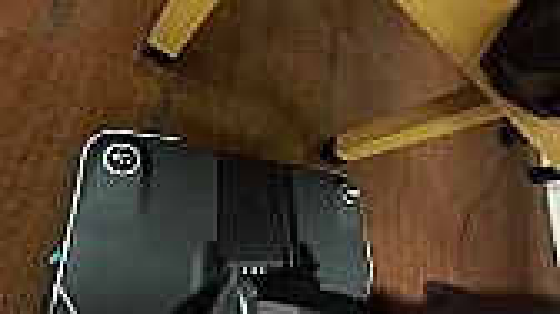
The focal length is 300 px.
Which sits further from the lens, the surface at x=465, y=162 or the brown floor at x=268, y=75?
the surface at x=465, y=162
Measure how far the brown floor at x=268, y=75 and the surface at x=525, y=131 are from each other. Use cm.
around 78.8 centimetres
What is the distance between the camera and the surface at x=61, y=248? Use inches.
around 16.9 inches
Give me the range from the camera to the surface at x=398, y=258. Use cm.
around 133.2 centimetres
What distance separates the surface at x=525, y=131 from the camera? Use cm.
around 51.3 centimetres
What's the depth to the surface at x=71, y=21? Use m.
around 0.762 metres
